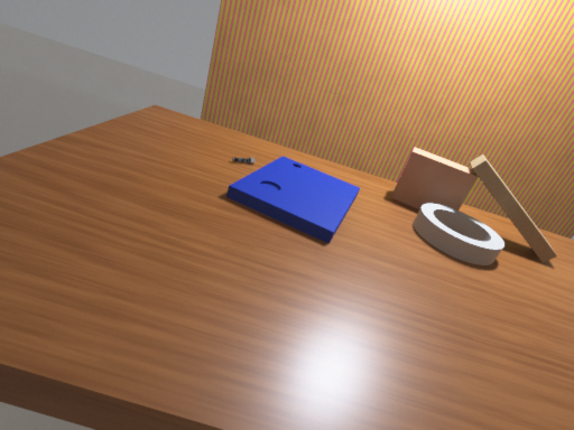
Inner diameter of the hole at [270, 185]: 0.026 meters
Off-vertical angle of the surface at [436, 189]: 0°
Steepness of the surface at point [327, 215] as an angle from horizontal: 0°
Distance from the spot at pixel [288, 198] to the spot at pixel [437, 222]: 0.195 meters
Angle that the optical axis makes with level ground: 27°
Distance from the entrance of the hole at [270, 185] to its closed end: 0.004 meters
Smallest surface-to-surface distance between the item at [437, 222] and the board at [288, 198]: 0.085 meters
